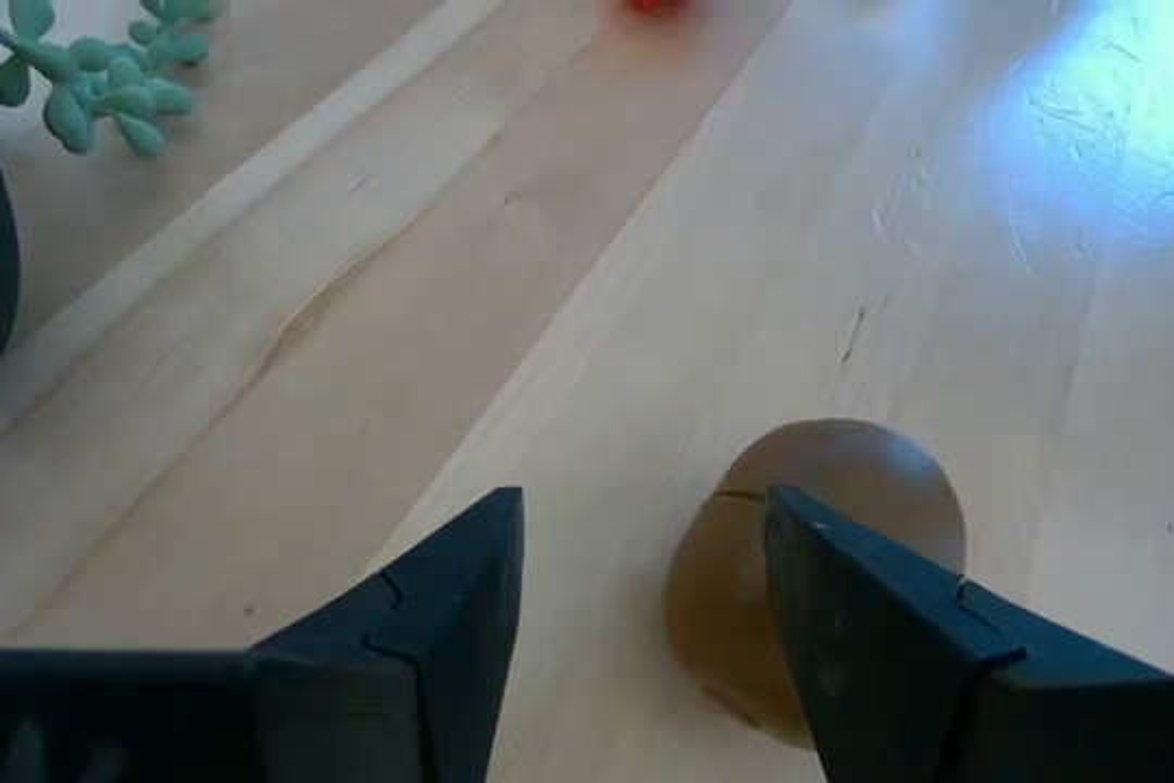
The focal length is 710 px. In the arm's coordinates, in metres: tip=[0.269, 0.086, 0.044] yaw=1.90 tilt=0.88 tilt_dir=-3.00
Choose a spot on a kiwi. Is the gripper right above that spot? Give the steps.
Kiwi: pixel (727, 599)
Spot straight below the gripper: (559, 596)
Error right in the picture: about 0.024 m
Error up in the picture: about -0.007 m
Picture right, in the arm's axes = (cos(yaw), sin(yaw)) = (cos(1.90), sin(1.90)) = (-0.323, 0.946)
Picture up, in the arm's axes = (-sin(yaw), cos(yaw)) = (-0.946, -0.323)
Move = error right * picture right + error up * picture up = 0.024 * (-0.323, 0.946) + (-0.007) * (-0.946, -0.323) = (-0.001, 0.025) m
New position = tip + move = (0.269, 0.086) + (-0.001, 0.025) = (0.268, 0.111) m
Distance to move = sqrt((-0.001)^2 + 0.025^2) = 0.025 m
Lined up (within 0.02 m)? 0.025 >= 0.02, so no
